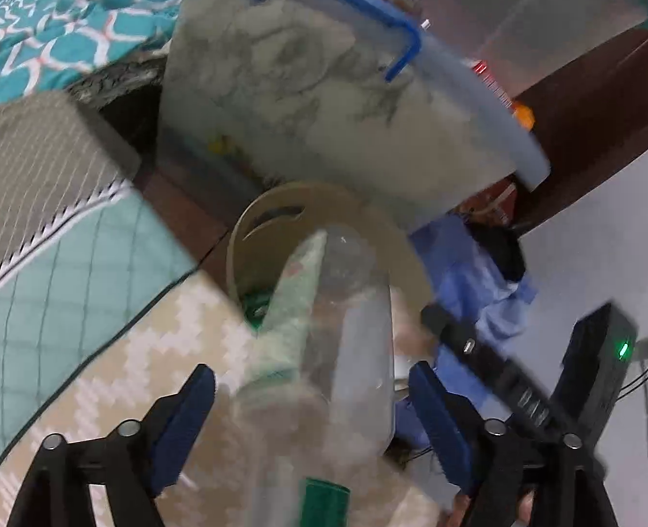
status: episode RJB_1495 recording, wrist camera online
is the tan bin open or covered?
the tan bin is open at the top.
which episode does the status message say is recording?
the episode being recorded is RJB_1495.
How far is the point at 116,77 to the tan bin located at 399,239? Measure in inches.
about 16.1 inches
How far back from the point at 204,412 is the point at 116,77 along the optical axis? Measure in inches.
about 6.3 inches
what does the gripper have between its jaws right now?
it looks like a clear plastic bottle with a green cap is between the jaws.
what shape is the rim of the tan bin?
rounded, like an oval
